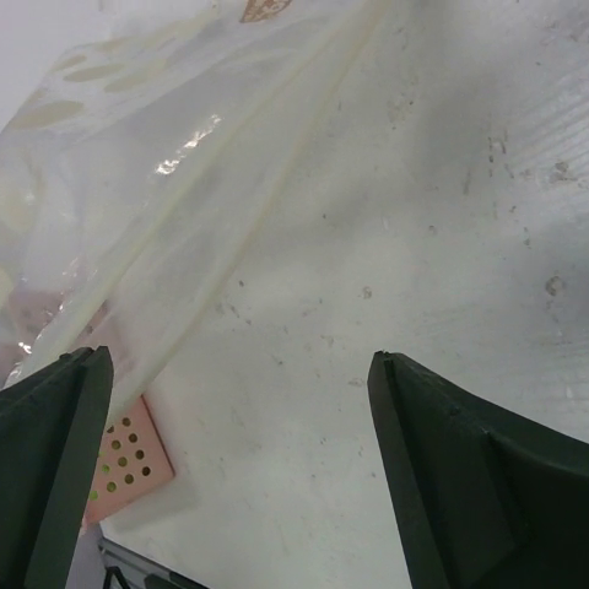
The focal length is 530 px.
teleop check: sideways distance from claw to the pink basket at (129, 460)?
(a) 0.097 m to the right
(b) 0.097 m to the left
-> b
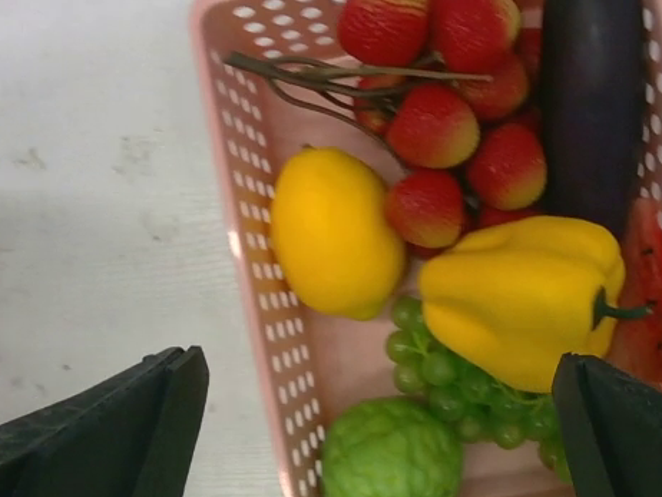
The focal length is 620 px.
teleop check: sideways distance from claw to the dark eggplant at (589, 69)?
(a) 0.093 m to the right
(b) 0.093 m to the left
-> a
